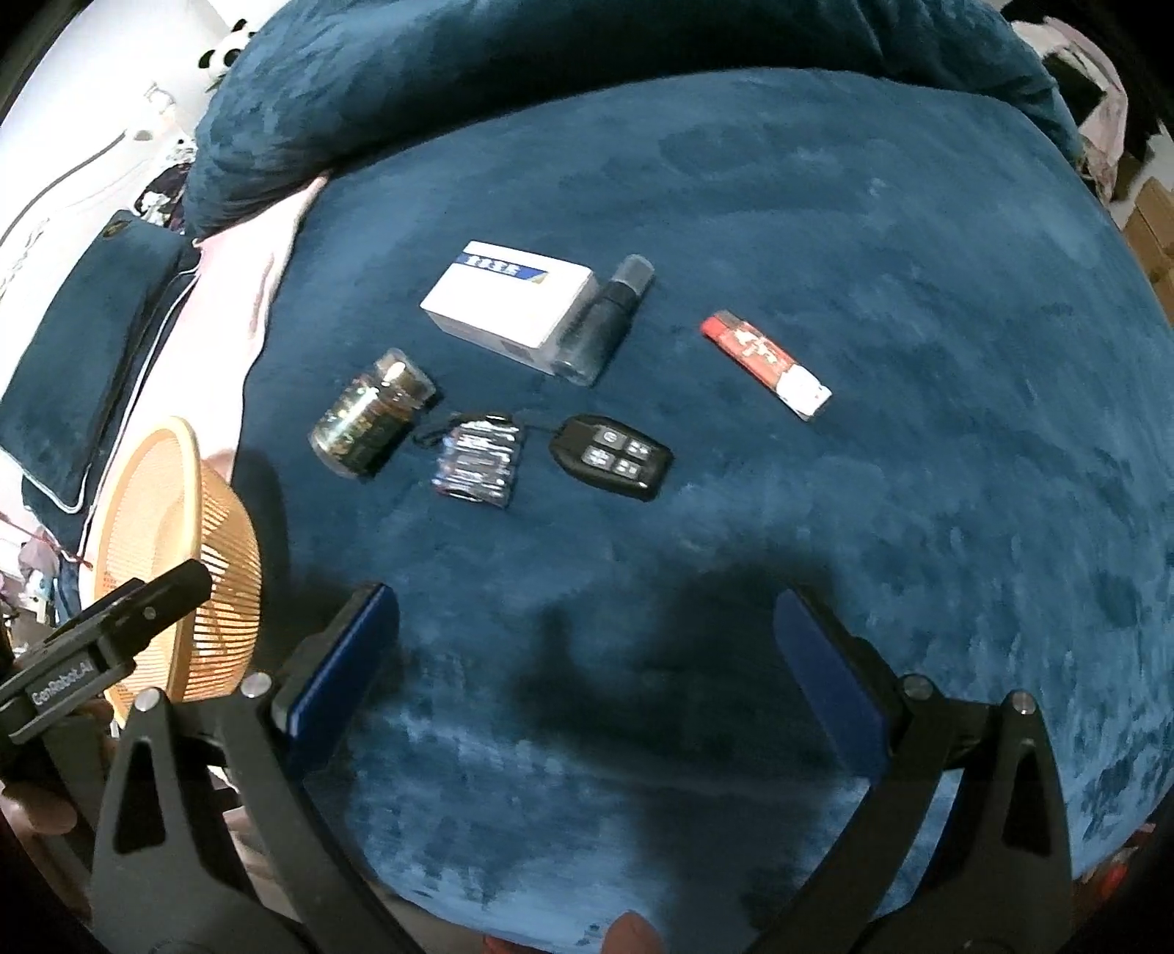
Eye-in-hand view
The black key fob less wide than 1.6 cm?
no

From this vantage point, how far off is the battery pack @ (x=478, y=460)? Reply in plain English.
Relative to the camera, the battery pack @ (x=478, y=460) sits at a depth of 25.5 cm.

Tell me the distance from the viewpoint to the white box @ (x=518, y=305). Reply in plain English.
From the viewpoint of this photo, the white box @ (x=518, y=305) is 26.1 cm away.

